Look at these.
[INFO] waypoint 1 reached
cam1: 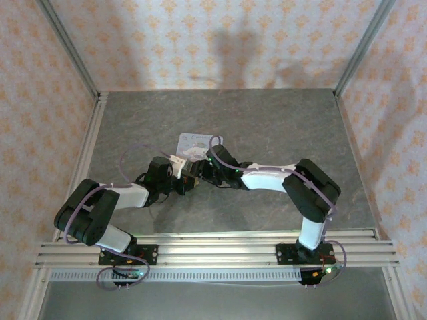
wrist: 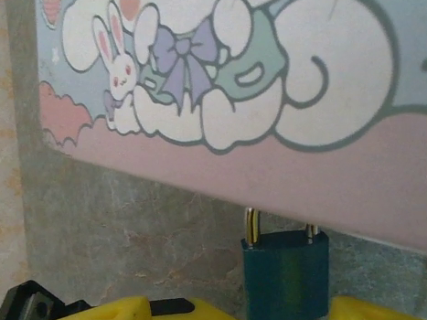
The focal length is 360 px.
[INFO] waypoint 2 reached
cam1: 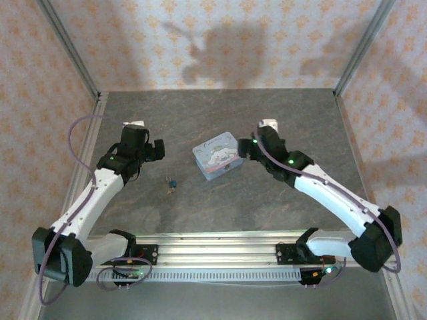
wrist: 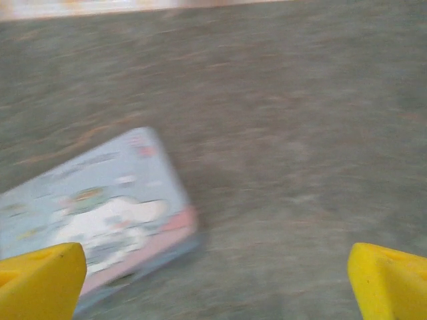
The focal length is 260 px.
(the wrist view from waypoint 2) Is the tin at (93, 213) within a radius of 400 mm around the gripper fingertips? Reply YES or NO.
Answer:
YES.
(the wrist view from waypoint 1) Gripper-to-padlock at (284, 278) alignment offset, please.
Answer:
Right by 11 mm and up by 8 mm.
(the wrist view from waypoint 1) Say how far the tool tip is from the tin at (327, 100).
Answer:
Roughly 66 mm.
